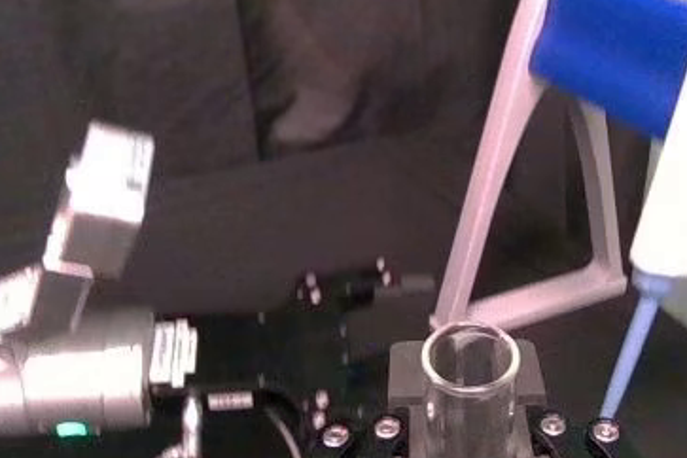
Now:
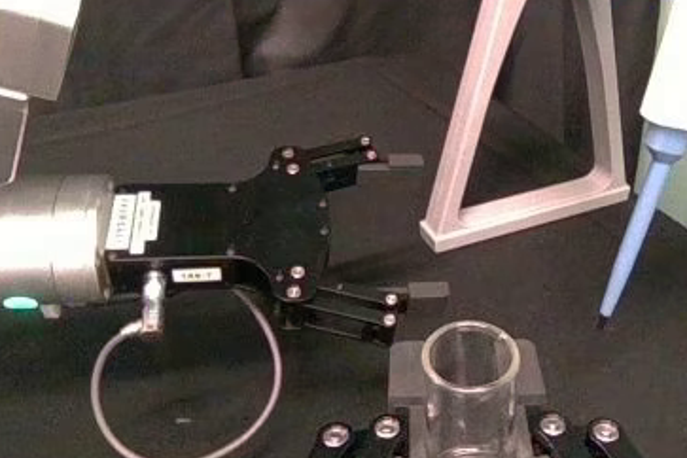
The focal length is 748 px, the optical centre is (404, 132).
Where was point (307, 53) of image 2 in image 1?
[322, 135]
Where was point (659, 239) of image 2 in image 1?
[657, 339]
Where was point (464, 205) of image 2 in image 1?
[472, 299]
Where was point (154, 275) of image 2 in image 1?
[192, 402]
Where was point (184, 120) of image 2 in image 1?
[206, 207]
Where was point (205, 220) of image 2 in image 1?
[237, 349]
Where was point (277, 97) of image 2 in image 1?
[293, 183]
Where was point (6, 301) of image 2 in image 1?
[59, 427]
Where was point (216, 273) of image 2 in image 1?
[248, 398]
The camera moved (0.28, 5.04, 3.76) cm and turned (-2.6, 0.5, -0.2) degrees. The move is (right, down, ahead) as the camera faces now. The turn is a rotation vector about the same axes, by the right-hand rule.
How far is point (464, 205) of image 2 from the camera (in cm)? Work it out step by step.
In image 1: (472, 299)
Lens distortion: small
Without the rotation = (472, 299) rotated by (2.6, -0.5, 0.2) degrees = (464, 264)
Disparity in y = 264 - 205 = 59 px
Pixels from centre = 264 - 132 = 132 px
Depth = (focal length * move down - pixels from centre * move ahead) / disparity = (748 * 5.04 - 132 * 3.76) / 59 = (3769.92 - 496.32) / 59 = 3273.6 / 59 = 55.5 cm
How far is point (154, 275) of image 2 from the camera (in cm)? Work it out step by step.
In image 1: (192, 402)
Lens distortion: small
Without the rotation = (192, 402) rotated by (2.6, -0.5, 0.2) degrees = (187, 364)
Disparity in y = 364 - 275 = 89 px
Pixels from centre = 364 - 132 = 232 px
Depth = (focal length * move down - pixels from centre * move ahead) / disparity = (748 * 5.04 - 232 * 3.76) / 89 = (3769.92 - 872.32) / 89 = 2897.6 / 89 = 32.6 cm
